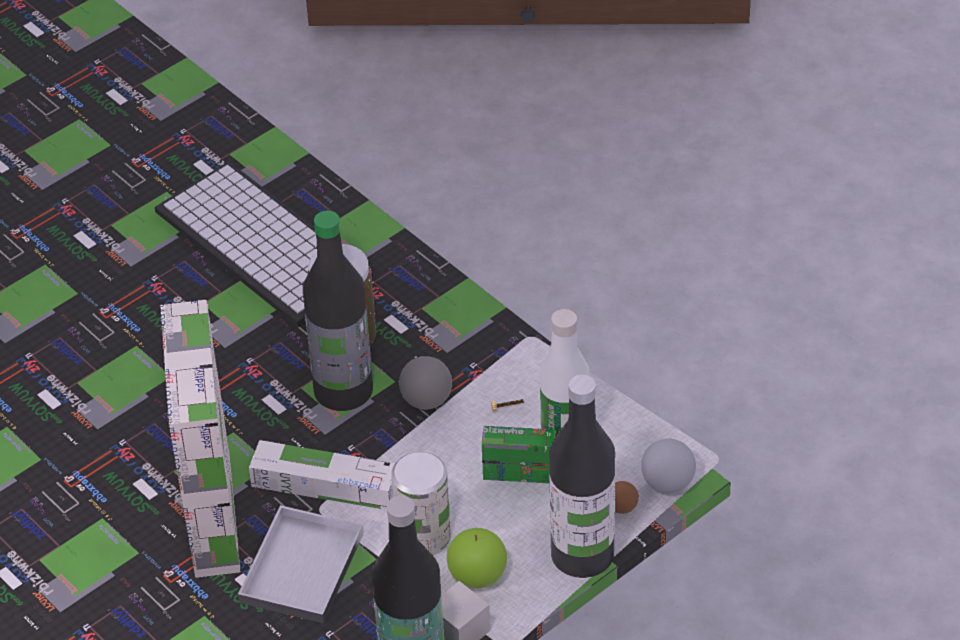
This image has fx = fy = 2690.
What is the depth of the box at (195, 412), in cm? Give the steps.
Physical span: about 33.4 cm
Edge pixels: (179, 303), (219, 574)
Span in pixels = sqrt((219 - 179)^2 + (574 - 303)^2) = 274 px
Distance from the camera = focal length * physical span / span in pixels = 2690 * 33.4 / 274 = 327.9 cm
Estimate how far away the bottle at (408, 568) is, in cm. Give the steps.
Physical span: about 7.3 cm
Edge pixels: (372, 571), (438, 566)
Span in pixels = sqrt((438 - 372)^2 + (571 - 566)^2) = 66 px
Distance from the camera = focal length * physical span / span in pixels = 2690 * 7.3 / 66 = 297.5 cm
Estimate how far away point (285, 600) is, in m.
3.188
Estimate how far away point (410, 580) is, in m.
2.945
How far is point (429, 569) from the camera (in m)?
2.957
